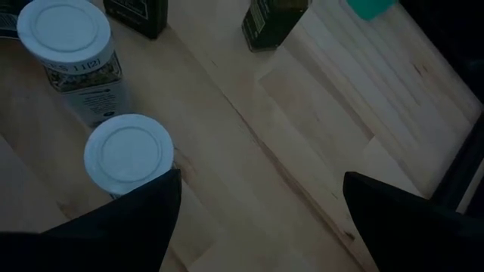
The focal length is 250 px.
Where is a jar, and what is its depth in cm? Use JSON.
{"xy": [63, 26], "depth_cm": 13.7}
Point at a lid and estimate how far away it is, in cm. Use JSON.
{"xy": [128, 151], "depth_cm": 13.1}
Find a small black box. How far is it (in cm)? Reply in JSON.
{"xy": [141, 14], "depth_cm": 23.6}
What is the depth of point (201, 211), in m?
0.236
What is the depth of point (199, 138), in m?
0.255
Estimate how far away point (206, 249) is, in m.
0.228
